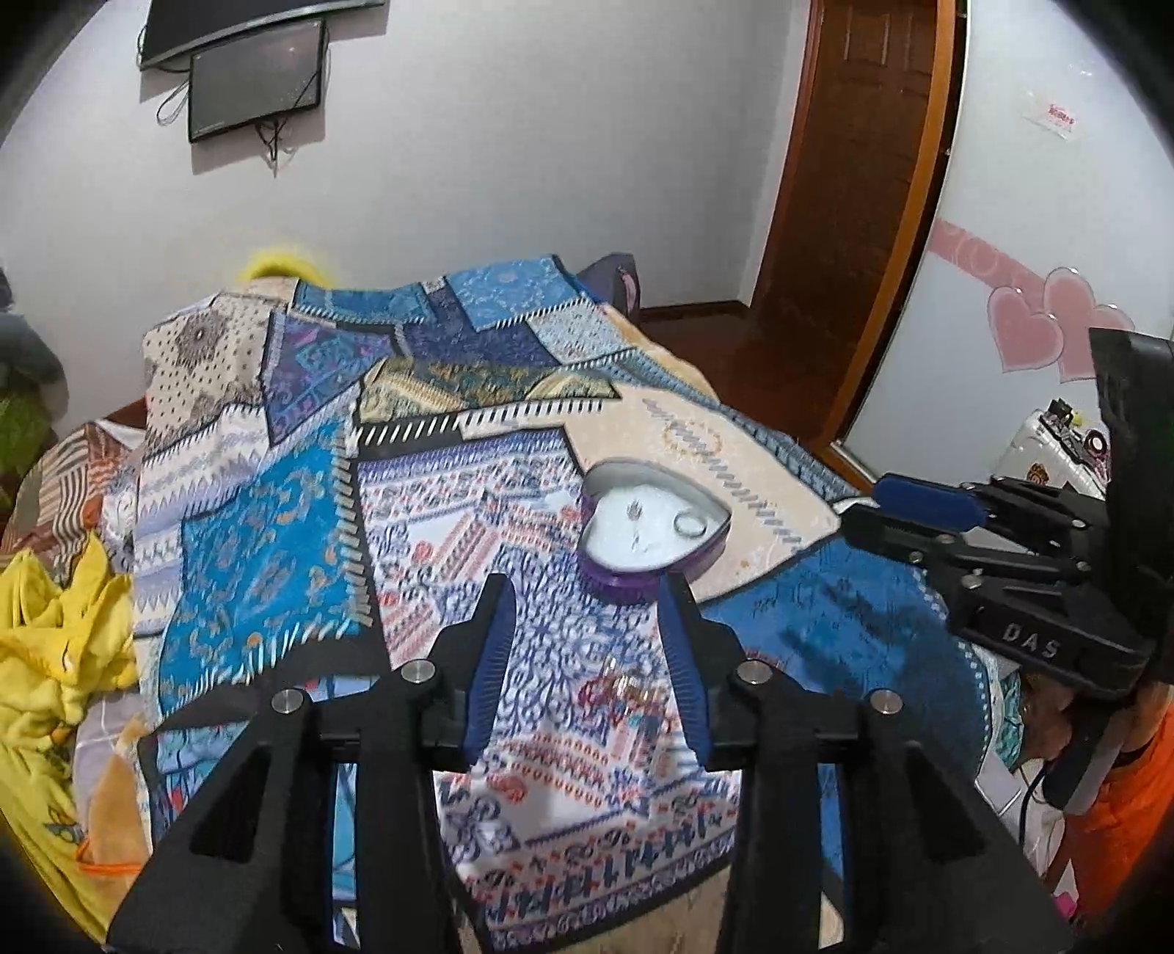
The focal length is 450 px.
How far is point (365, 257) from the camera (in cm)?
116.1
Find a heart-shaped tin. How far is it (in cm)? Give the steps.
Pixel: (714, 549)
Edges: (583, 528), (725, 541)
Size in the image = √((725 − 583)² + (541 − 528)²) = 143 px
True size ≈ 9.0 cm
Distance from the camera = focal length × true size / size in the image = 450 × 9.0 / 143 = 28.3 cm
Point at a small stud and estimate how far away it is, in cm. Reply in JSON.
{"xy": [633, 507], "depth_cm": 30.1}
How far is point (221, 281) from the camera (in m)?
0.921
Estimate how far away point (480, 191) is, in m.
1.209
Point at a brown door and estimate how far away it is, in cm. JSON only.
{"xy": [859, 221], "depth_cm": 138.2}
